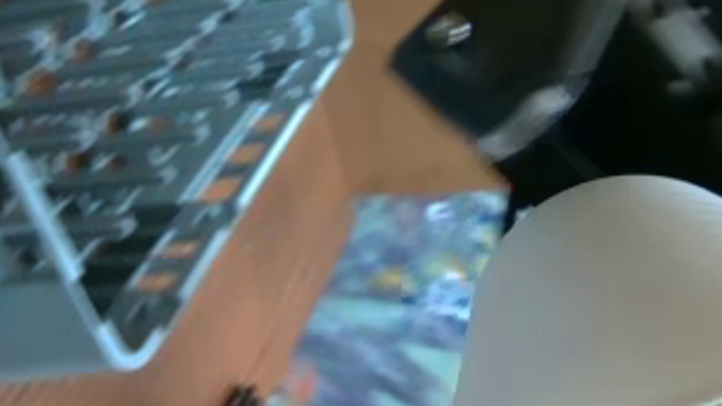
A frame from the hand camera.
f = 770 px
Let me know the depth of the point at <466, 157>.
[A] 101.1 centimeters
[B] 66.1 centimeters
[A] 101.1 centimeters
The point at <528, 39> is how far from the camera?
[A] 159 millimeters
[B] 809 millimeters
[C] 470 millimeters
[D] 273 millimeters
[A] 159 millimeters
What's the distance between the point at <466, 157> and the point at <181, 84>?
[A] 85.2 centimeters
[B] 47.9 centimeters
[B] 47.9 centimeters
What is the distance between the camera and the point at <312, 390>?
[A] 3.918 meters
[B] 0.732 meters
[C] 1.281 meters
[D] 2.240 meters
[C] 1.281 meters
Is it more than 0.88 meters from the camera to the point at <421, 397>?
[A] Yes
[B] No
[A] Yes
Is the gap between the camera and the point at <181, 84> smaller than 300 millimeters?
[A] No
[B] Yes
[A] No
